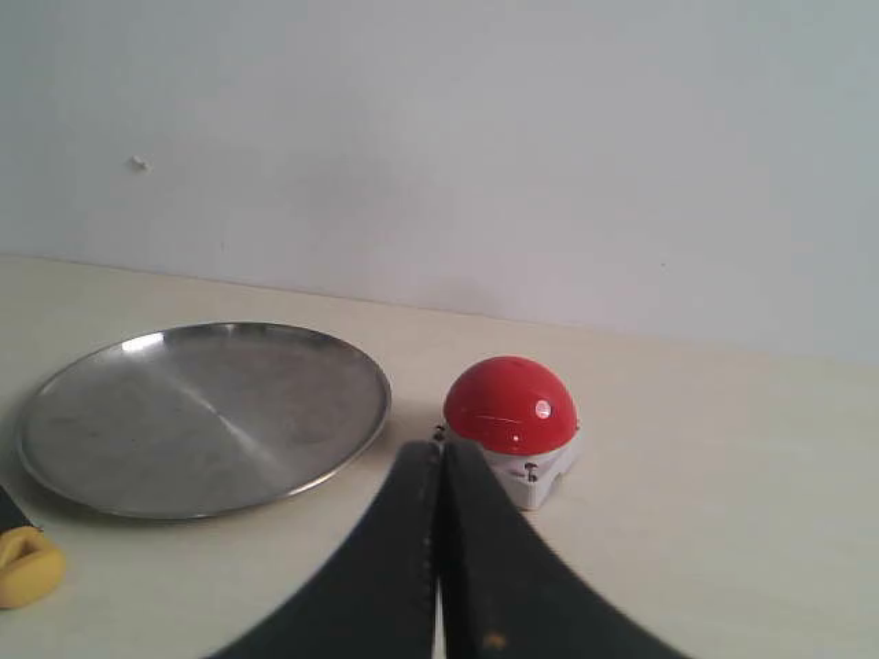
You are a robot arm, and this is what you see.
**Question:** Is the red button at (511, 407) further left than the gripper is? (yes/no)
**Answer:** no

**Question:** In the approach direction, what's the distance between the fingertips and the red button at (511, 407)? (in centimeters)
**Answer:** I'd say 28.1 cm.

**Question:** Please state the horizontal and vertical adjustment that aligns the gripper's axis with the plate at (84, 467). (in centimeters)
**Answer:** It's 22.6 cm left and 17.8 cm down.

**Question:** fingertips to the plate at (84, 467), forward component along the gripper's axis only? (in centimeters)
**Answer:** Looks like 27.8 cm.

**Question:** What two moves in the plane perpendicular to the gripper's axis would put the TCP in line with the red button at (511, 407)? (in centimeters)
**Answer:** Shift 4.9 cm right and 13.8 cm down.

